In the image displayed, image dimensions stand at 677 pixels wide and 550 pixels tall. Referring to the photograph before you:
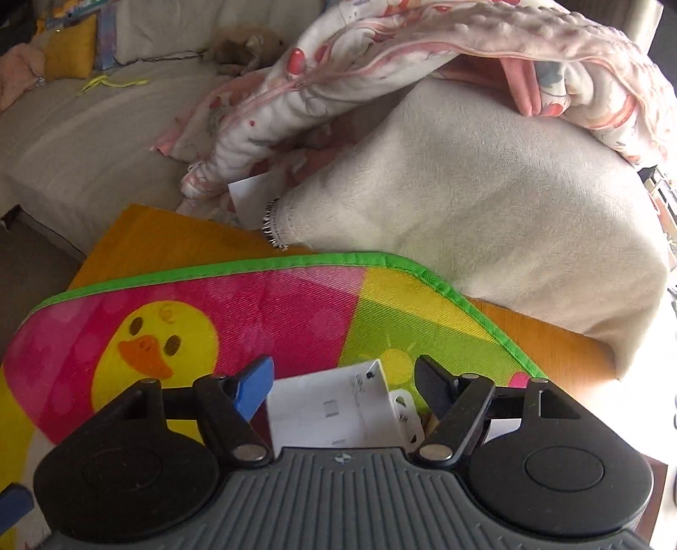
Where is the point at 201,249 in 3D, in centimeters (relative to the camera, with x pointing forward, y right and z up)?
(23.6, -11.4, 2.9)

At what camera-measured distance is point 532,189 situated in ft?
0.516

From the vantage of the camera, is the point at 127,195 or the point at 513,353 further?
the point at 127,195

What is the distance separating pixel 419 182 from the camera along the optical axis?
181 millimetres

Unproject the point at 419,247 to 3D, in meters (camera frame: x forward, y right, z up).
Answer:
(0.229, 0.057, 0.028)

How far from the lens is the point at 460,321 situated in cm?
22.2

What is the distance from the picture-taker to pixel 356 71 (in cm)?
17.2

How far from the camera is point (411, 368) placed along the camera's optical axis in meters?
0.200

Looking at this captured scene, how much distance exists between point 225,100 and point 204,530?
0.518 meters

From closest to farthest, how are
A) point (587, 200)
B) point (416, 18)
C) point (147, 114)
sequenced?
point (587, 200)
point (416, 18)
point (147, 114)

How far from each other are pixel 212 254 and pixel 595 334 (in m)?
0.349

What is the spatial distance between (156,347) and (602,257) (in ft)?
1.025

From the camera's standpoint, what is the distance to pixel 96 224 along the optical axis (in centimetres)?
36.3

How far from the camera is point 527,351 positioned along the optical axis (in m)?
0.223

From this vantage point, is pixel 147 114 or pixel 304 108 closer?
pixel 304 108

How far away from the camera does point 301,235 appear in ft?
0.703

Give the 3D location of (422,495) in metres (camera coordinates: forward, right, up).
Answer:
(0.042, 0.013, -0.034)

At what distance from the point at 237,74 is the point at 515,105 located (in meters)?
0.586

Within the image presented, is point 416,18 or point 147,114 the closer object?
point 416,18

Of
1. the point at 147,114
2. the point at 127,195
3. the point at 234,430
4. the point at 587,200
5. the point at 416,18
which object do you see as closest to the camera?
the point at 234,430

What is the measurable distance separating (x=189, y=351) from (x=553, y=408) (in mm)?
199

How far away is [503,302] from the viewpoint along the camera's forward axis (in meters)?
0.238

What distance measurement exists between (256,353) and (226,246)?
9.7 centimetres
